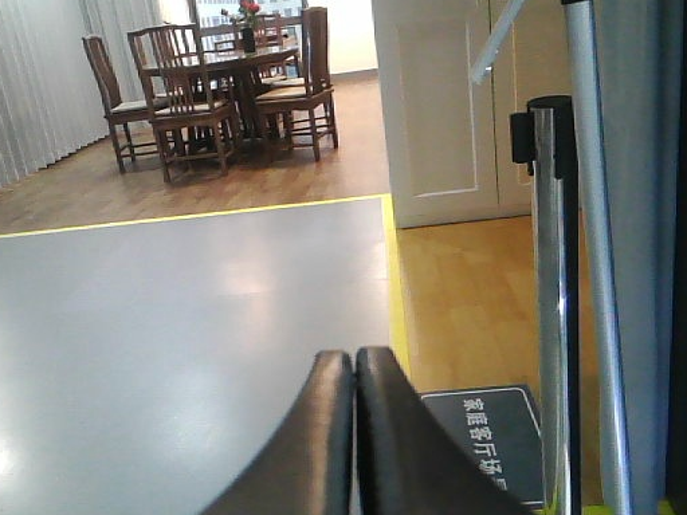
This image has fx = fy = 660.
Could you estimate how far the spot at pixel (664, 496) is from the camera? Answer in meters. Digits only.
1.27
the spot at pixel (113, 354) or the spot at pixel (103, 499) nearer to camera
spot at pixel (103, 499)
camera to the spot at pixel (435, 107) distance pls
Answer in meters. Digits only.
2.75
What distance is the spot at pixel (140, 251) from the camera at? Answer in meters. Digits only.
3.18
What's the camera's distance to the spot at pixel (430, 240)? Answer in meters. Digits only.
2.77
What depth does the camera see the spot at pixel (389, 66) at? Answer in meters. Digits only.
2.68
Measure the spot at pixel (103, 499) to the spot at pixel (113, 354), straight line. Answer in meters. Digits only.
0.73
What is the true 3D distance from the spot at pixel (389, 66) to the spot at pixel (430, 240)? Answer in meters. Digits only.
0.74
